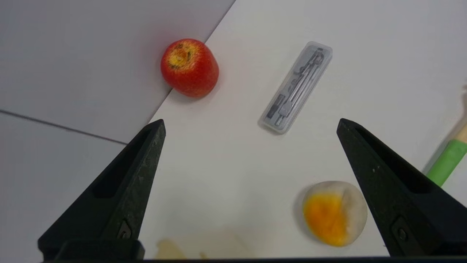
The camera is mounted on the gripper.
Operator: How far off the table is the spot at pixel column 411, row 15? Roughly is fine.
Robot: It's 0 cm up.
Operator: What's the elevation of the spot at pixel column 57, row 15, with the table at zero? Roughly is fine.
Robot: It's 19 cm up.
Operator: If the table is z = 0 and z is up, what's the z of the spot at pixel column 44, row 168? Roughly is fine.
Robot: It's 11 cm up.
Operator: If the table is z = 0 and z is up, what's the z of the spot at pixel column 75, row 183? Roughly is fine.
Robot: Its height is 5 cm.
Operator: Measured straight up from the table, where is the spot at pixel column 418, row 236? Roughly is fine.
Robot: Its height is 21 cm.
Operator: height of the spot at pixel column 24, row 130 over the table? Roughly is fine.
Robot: It's 16 cm up.
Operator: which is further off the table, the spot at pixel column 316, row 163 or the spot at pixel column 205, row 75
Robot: The spot at pixel column 205, row 75 is higher.
